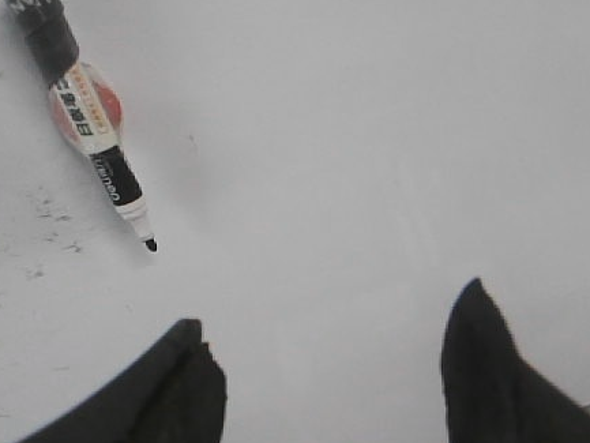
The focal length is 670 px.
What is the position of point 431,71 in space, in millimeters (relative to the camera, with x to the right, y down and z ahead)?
(73, -80, 354)

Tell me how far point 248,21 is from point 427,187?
5.35 inches

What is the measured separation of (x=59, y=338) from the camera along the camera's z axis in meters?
0.37

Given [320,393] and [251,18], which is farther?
[320,393]

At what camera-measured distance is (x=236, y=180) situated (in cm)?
35.4

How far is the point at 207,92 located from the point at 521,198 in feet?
0.64

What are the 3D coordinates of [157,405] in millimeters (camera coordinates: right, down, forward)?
(-19, 25, 93)

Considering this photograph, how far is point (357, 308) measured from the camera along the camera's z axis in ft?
1.30

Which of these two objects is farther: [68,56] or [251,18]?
[251,18]

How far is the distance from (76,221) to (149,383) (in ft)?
0.87

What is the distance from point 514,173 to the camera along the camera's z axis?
0.39 meters

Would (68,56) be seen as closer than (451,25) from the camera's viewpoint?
Yes

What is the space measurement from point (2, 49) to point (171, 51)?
73mm

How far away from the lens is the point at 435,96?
0.36m

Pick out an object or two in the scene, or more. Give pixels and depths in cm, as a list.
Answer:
- marker [79, 101]: 29.9 cm

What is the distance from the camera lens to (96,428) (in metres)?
0.08

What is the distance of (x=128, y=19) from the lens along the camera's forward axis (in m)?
0.31

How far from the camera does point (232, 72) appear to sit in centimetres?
33.3
